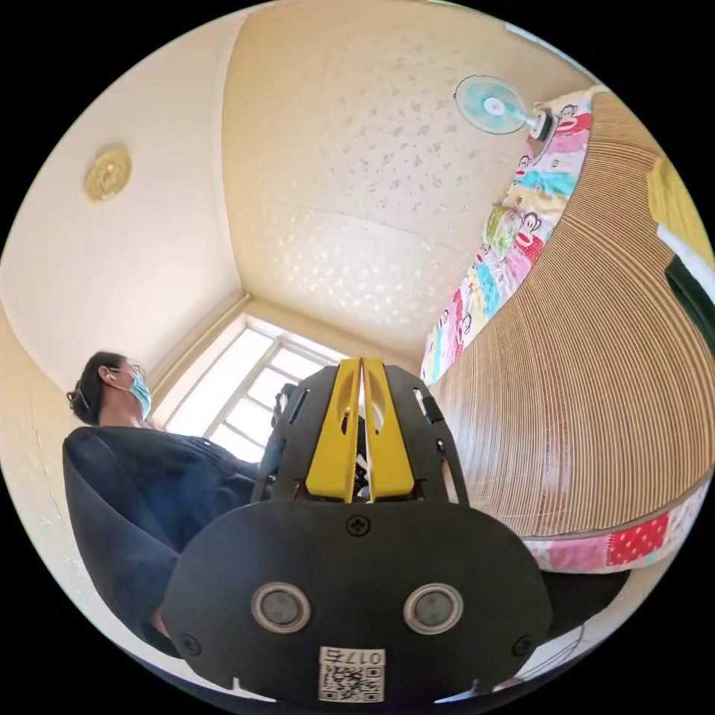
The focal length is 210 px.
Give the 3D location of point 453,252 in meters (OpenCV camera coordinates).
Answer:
(0.724, -0.840, 1.350)

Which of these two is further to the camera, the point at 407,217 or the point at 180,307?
the point at 180,307

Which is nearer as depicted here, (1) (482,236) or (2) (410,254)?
(1) (482,236)

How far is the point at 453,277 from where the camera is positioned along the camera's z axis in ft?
4.94

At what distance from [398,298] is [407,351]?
705 millimetres

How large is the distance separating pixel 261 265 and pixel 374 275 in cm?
146.2

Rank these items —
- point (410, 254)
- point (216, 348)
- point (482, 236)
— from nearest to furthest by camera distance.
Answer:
1. point (482, 236)
2. point (410, 254)
3. point (216, 348)

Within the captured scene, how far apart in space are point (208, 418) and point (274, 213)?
2.35 meters

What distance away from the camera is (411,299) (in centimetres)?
185.9

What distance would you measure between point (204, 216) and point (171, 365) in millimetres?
1796

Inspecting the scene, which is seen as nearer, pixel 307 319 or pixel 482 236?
pixel 482 236

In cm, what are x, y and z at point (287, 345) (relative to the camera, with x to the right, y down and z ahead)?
(-94.7, -23.7, 267.7)

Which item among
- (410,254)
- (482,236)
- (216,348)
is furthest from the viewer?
(216,348)

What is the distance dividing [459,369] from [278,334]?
2332 millimetres

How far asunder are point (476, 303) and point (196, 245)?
2.77 meters

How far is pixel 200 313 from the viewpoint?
7.325 ft

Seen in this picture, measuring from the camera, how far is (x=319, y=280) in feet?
6.96

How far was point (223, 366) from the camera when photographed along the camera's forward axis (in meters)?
2.42

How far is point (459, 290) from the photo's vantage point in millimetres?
1490

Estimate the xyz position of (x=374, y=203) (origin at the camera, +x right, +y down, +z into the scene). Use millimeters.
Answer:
(120, -1213, 1311)

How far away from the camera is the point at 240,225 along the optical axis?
1862mm

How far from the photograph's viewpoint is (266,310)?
8.680 feet

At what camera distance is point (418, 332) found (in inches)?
83.17
